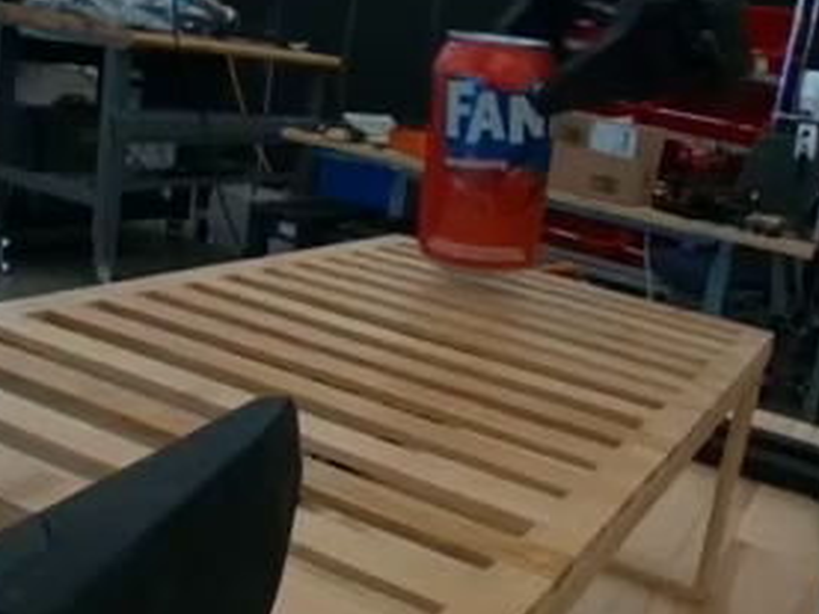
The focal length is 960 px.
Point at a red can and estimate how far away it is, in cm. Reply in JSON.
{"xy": [485, 158], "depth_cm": 50.2}
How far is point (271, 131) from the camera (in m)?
3.781
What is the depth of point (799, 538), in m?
0.698
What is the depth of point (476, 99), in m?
0.491
